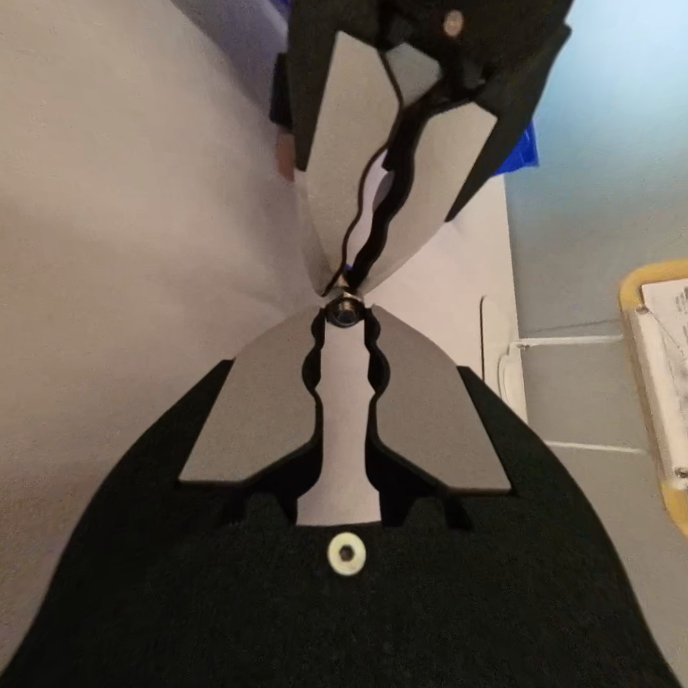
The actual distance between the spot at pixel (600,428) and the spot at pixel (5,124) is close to 63.0 centimetres.
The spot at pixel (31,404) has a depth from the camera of 9.8 centimetres.
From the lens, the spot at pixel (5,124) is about 9.9 centimetres away.
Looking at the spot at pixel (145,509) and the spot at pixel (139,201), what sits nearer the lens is the spot at pixel (145,509).
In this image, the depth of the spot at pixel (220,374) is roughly 8.8 centimetres.
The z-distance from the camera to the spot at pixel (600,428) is 46.3 centimetres.
